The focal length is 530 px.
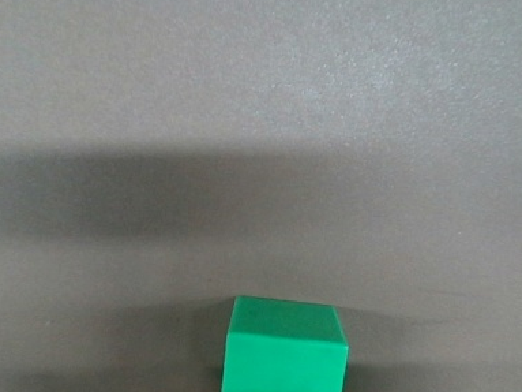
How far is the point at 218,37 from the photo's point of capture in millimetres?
163

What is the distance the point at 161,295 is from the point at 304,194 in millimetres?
58

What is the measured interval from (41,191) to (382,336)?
12.1 centimetres

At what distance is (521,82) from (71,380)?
0.177m

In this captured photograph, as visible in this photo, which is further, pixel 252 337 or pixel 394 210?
pixel 394 210

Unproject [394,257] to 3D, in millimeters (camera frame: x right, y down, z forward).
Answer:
(44, 20, 170)

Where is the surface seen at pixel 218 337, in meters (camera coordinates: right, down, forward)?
(-0.014, 0.048, 0.176)

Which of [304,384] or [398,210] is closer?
[304,384]

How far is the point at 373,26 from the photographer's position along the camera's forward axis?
16.1 cm

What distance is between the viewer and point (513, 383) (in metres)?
0.175

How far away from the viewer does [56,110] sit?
0.548ft

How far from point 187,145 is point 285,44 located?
43 millimetres

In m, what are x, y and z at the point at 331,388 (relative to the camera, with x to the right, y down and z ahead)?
(0.019, 0.052, 0.138)

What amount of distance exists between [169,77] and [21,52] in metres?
0.045

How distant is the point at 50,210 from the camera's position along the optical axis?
6.75 inches

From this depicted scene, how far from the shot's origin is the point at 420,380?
0.176 metres

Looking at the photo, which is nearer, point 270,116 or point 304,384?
point 304,384

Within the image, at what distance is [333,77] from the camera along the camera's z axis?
0.535ft

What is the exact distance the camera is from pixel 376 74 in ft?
0.534

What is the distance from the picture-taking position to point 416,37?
6.34 inches

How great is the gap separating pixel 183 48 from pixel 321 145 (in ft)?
0.167
